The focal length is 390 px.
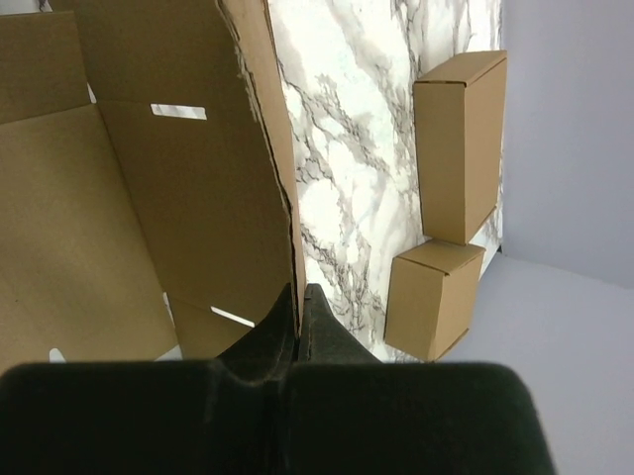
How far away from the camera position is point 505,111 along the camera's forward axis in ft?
1.828

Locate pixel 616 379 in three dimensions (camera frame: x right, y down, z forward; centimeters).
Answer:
(42.2, 19.9, 54.6)

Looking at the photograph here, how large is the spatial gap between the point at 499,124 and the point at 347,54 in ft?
0.697

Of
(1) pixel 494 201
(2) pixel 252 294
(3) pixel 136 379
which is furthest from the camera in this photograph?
(1) pixel 494 201

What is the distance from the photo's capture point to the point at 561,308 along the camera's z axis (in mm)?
646

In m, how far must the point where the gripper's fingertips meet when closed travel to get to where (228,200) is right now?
0.048

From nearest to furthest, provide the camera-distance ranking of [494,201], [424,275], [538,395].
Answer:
[424,275]
[494,201]
[538,395]

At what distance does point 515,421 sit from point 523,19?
1.860 feet

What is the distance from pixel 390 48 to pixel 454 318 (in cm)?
28.7

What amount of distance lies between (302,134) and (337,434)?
0.861 ft

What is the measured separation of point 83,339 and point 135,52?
0.142m

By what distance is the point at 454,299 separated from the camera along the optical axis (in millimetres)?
420

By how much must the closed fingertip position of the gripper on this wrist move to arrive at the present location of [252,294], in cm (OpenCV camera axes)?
(-2.5, 0.6, 3.3)

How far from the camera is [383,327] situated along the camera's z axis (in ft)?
1.479

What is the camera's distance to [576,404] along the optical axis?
0.541 m

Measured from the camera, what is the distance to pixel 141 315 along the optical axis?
21.6 centimetres

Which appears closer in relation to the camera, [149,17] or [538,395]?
[149,17]

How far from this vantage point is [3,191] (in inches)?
6.10

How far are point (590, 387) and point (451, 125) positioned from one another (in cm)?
45.6

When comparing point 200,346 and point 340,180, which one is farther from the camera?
point 340,180

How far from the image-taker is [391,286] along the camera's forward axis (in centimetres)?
43.2

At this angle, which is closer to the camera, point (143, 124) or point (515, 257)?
point (143, 124)

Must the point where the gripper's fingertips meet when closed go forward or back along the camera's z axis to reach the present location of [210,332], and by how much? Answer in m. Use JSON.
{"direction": "forward", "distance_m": 0.070}

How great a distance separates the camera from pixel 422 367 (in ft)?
0.110

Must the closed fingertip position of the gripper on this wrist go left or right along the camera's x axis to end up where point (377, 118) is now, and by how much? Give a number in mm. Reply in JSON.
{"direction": "right", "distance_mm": 57}

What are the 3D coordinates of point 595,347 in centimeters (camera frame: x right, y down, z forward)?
(42.0, 16.5, 58.5)

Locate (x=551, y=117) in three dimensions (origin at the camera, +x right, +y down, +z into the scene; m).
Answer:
(0.315, -0.167, 0.524)
